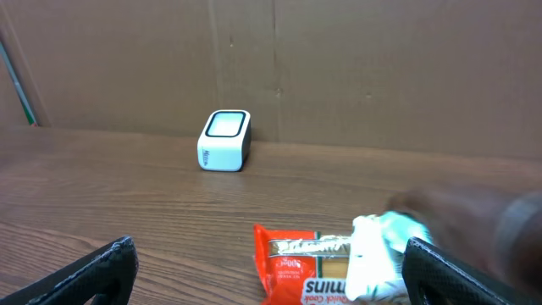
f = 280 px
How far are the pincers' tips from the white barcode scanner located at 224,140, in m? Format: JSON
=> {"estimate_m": 0.44}
